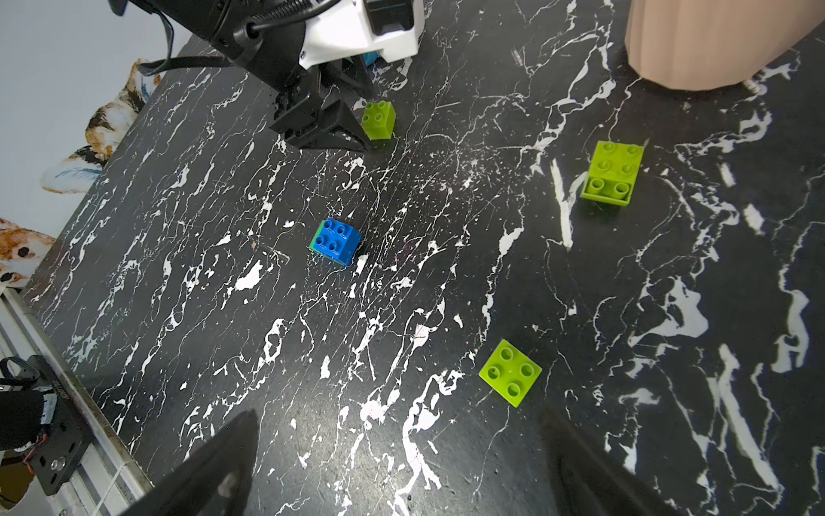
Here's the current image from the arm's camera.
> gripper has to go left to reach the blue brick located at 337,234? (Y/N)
Y
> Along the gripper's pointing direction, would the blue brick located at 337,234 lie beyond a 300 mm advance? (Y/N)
N
